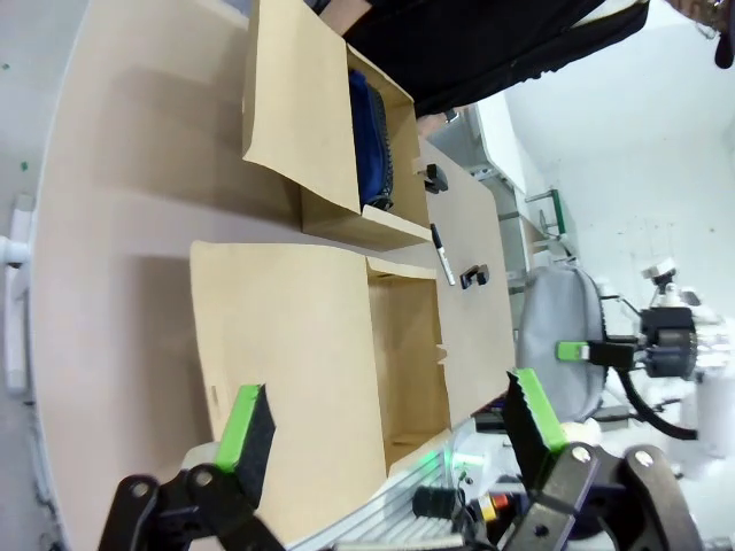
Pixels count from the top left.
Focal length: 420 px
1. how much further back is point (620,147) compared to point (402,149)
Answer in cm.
~211 cm
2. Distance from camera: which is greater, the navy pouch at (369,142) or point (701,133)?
point (701,133)
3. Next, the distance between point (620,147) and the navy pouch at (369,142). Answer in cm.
~313 cm
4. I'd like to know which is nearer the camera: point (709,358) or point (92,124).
point (92,124)
